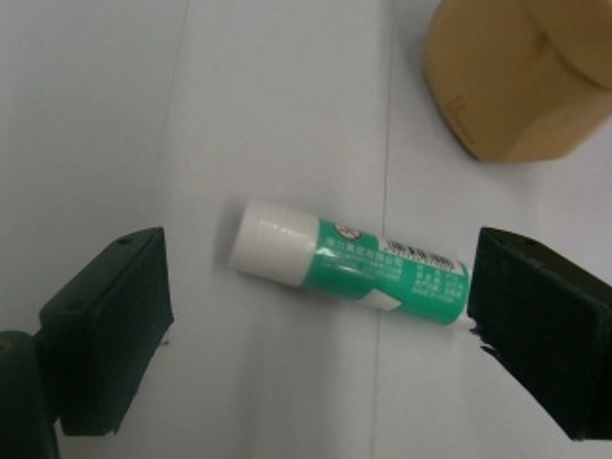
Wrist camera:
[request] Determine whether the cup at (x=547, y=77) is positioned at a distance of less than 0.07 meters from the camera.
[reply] No
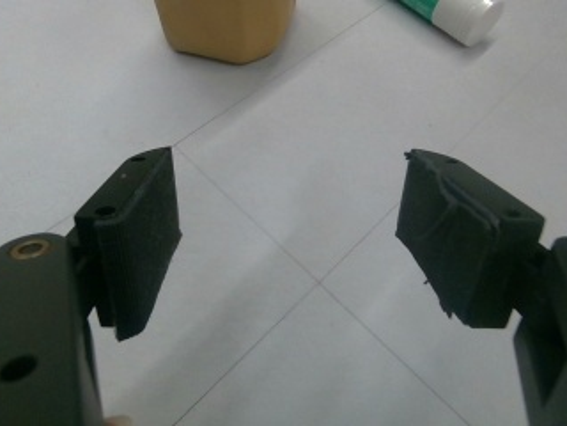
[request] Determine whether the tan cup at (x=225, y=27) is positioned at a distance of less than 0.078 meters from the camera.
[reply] No
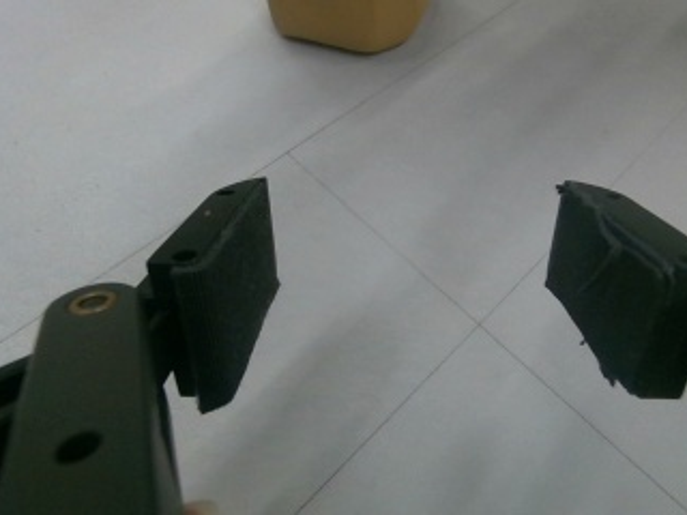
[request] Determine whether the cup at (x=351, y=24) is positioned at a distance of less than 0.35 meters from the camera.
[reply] Yes
